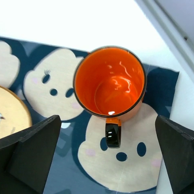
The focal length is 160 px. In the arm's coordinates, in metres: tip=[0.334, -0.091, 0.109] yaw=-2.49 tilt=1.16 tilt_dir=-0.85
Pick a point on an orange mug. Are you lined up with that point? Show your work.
Orange mug: at (110, 82)
Where the gripper would land if lowered straight down: (112, 123)
Error right in the picture ≈ -0.009 m
Error up in the picture ≈ 0.074 m
Picture right, in the arm's axes = (cos(yaw), sin(yaw)) = (cos(-2.49), sin(-2.49)) = (-0.795, -0.606)
Picture up, in the arm's axes = (-sin(yaw), cos(yaw)) = (0.606, -0.795)
Move = error right × picture right + error up × picture up = -0.009 × (-0.795, -0.606) + 0.074 × (0.606, -0.795) = (0.052, -0.053) m
New position = tip + move = (0.334, -0.091) + (0.052, -0.053) = (0.386, -0.144) m
Distance to move = √(0.052² + (-0.053)²) = 0.074 m
Lined up (within 0.02 m)? 0.074 ≥ 0.02, so no
